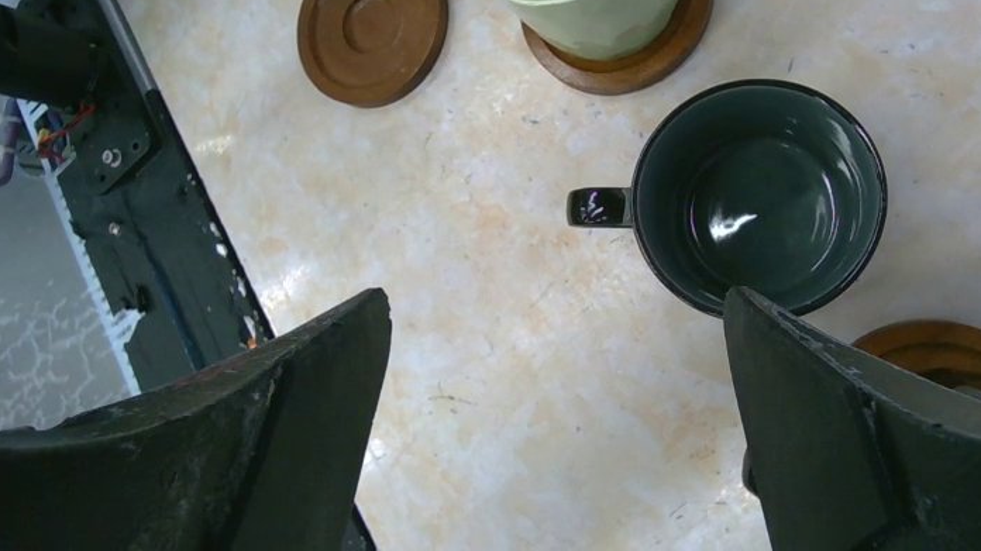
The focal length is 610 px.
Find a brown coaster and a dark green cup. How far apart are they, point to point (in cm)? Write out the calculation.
Brown coaster: at (375, 2), depth ≈ 39.2 cm
Dark green cup: at (753, 205), depth ≈ 29.7 cm
Gap in the image plane ≈ 25.3 cm
Depth gap = 39.2 − 29.7 = 9.5 cm
Straight-line distance = √(gap in the image plane² + depth gap²) = √(25.3² + 9.5²) = 27.0 cm
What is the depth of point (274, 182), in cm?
41.8
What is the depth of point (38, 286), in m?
0.480
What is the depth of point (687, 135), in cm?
24.5
